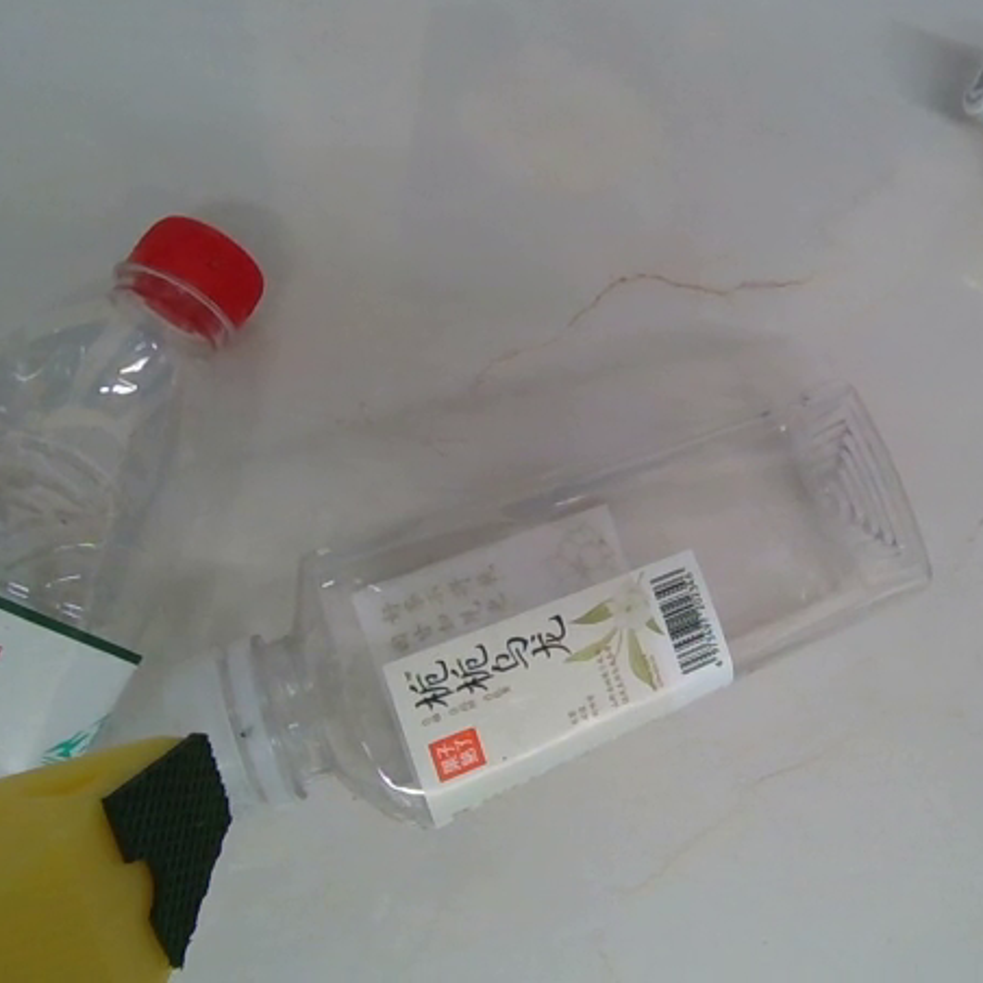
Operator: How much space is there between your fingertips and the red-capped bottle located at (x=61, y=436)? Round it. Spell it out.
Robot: eight inches
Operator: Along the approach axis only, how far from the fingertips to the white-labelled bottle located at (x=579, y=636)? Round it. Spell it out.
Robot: four inches
